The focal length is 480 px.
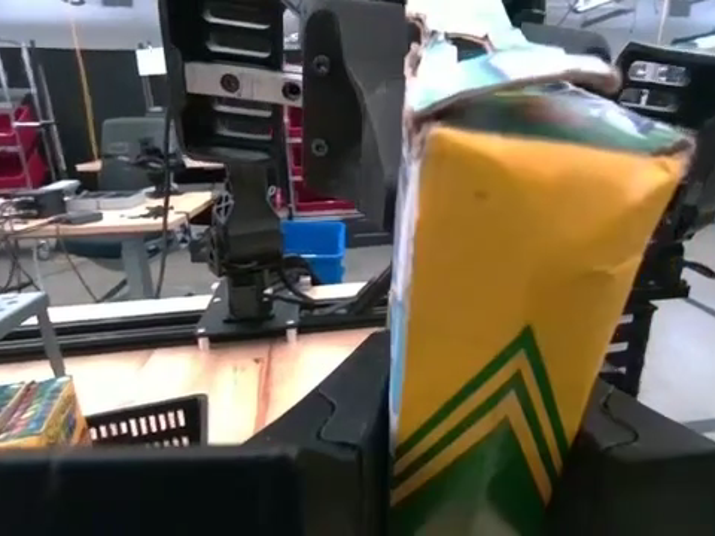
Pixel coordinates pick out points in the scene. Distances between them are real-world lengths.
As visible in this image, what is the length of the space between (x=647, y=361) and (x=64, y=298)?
8.556 feet

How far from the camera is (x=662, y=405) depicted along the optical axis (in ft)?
5.672

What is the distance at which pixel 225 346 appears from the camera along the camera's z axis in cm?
61.5

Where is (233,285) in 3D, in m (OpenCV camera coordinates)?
(-0.153, 0.021, 0.619)

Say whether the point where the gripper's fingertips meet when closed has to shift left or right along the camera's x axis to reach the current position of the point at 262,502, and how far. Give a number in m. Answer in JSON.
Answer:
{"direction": "left", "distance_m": 0.028}

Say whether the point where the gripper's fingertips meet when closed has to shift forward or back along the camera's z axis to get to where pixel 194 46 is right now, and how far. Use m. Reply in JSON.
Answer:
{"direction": "forward", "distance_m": 0.058}

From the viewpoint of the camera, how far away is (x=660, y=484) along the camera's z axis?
46 millimetres

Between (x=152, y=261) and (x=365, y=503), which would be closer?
(x=365, y=503)

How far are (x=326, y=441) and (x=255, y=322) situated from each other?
1.907 ft

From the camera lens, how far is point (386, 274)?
0.635 m

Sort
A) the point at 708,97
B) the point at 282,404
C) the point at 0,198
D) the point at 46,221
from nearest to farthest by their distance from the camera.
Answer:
the point at 708,97, the point at 282,404, the point at 46,221, the point at 0,198

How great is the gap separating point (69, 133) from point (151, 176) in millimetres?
2078

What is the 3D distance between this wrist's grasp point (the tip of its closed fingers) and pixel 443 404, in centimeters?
4.9

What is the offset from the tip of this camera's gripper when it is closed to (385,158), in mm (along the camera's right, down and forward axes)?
(-15, -44, 1)

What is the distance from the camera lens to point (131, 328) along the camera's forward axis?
25.50 inches

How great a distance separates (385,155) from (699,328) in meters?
2.856

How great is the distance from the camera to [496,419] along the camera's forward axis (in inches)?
2.33

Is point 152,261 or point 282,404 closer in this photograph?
point 282,404

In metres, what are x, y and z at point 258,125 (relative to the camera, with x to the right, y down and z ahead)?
(-0.035, -0.052, 0.180)

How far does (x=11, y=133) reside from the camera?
3.441 metres

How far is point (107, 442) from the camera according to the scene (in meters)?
0.389

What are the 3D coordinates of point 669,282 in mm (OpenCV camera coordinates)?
(467, 21, 675)

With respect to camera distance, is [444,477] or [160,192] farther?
[160,192]

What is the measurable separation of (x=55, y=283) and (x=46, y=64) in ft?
7.267

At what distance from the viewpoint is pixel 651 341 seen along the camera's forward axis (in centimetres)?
221.7

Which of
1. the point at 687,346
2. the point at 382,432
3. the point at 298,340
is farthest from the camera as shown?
the point at 687,346

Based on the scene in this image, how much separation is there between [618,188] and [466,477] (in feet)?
0.135
